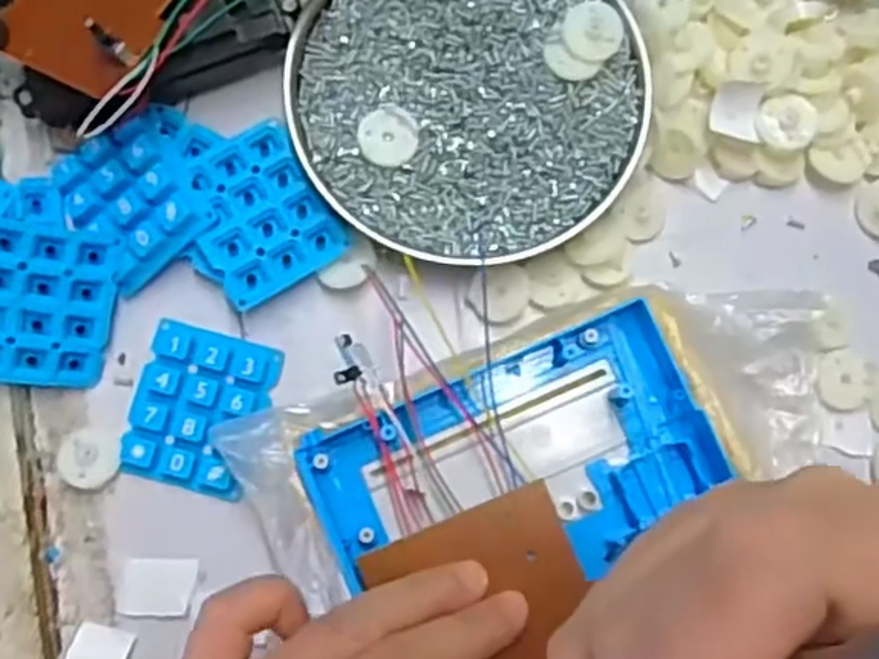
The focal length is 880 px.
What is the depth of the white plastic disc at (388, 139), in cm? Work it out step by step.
Opposite edges: (389, 104), (388, 167)
Real size ≈ 2.4 cm
Apparent size = √((389 - 388)² + (167 - 104)²) = 63 px
Depth = focal length · real size / apparent size = 880 · 2.4 / 63 = 33.5 cm
